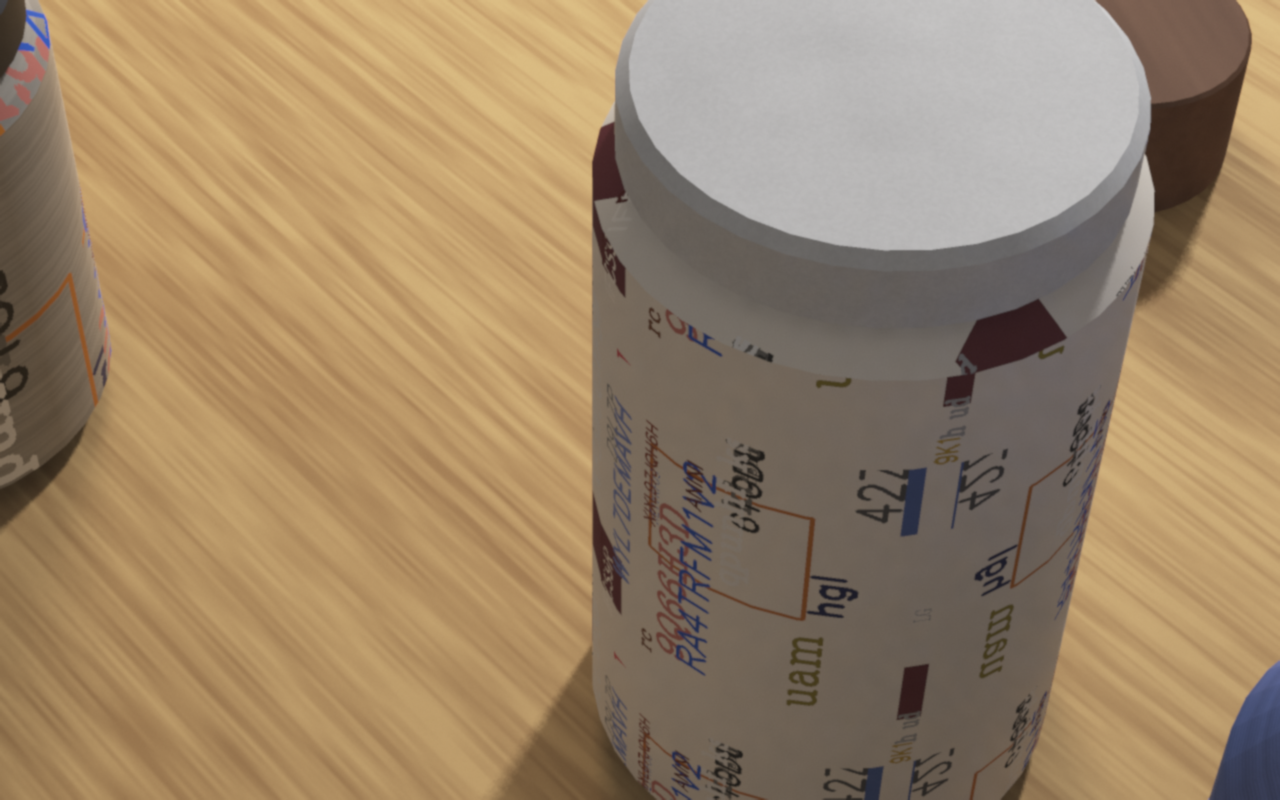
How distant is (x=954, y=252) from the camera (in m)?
0.347

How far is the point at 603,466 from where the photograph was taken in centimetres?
41.5

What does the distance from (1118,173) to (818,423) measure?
5.5 cm

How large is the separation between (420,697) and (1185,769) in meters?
0.141

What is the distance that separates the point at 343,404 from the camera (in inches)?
20.79

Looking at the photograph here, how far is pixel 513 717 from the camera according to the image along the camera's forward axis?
47.6 cm

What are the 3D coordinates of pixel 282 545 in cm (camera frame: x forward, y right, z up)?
(50.3, -7.0, -2.8)

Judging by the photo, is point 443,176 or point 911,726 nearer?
point 911,726

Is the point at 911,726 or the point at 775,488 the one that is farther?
the point at 911,726

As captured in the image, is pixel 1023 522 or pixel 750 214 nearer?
pixel 750 214

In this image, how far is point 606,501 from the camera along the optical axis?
420mm

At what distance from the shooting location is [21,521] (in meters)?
0.506

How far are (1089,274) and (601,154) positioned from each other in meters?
0.075

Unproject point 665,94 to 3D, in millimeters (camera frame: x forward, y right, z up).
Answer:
(368, 4, 44)

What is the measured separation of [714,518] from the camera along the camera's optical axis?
1.280 feet

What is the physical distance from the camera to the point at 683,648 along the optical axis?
41.9cm

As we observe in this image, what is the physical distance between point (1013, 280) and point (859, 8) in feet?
0.177
